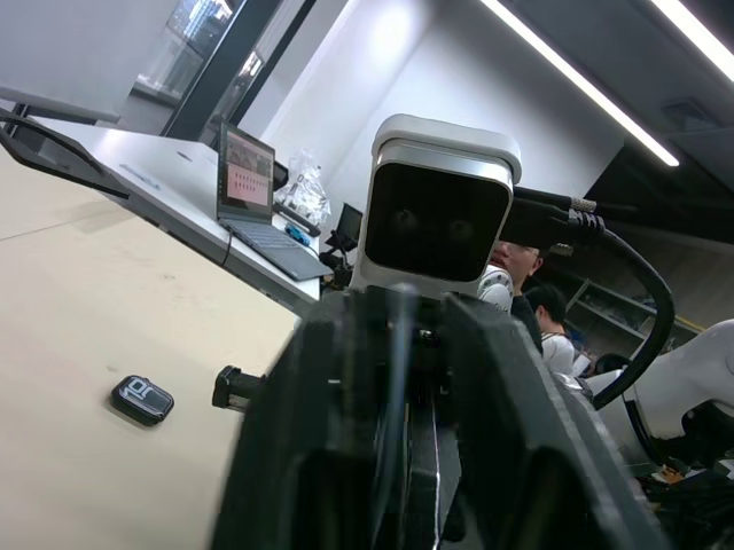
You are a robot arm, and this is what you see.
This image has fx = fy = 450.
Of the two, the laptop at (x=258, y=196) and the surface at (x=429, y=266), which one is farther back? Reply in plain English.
In terms of distance to the camera, between the laptop at (x=258, y=196) and the surface at (x=429, y=266) the larger belongs to the laptop at (x=258, y=196).
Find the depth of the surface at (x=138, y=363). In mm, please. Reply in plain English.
The camera is separated from the surface at (x=138, y=363) by 358 millimeters.
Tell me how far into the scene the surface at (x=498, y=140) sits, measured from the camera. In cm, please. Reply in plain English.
The distance between the lens and the surface at (x=498, y=140) is 13.6 centimeters.
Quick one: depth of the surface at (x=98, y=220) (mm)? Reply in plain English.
The estimated depth of the surface at (x=98, y=220) from the camera is 546 millimeters.
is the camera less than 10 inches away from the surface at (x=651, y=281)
yes
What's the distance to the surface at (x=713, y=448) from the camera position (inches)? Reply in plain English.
The surface at (x=713, y=448) sits 9.0 inches from the camera.
